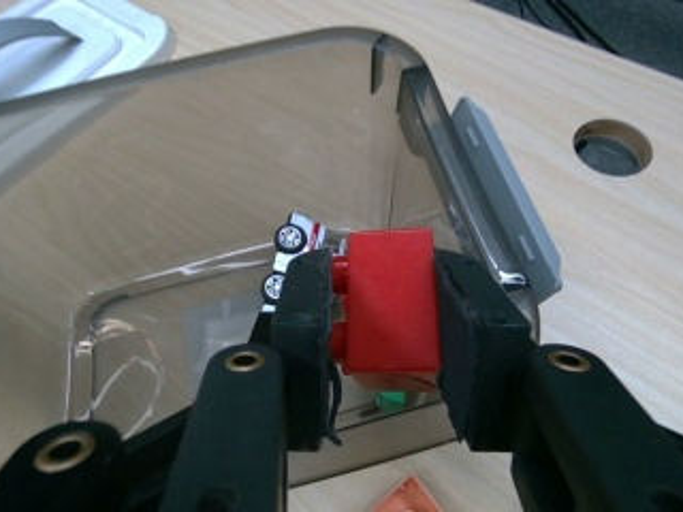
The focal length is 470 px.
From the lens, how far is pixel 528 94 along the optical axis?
0.34m

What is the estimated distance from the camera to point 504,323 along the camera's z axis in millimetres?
75

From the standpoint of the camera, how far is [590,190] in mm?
296

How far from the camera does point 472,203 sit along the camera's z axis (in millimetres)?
149

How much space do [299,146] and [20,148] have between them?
0.413ft

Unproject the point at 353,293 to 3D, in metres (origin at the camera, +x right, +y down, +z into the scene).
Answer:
(0.003, 0.008, 0.104)

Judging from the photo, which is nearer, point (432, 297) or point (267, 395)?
point (267, 395)

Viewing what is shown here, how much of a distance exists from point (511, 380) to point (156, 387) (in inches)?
9.16

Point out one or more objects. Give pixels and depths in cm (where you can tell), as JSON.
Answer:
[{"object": "toy car", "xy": [291, 248]}, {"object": "red block", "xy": [391, 306], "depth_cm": 10.0}]

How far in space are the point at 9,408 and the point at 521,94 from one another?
1.279 ft

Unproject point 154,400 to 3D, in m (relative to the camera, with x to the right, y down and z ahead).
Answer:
(-0.104, 0.080, 0.256)

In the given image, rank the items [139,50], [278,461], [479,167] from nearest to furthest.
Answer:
[278,461] < [479,167] < [139,50]

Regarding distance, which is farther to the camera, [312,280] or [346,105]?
[346,105]

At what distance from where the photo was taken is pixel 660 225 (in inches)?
11.05

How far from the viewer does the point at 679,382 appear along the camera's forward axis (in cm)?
23.8

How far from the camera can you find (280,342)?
0.07m

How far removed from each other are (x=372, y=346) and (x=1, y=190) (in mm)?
212

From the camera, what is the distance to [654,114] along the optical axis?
0.32 m
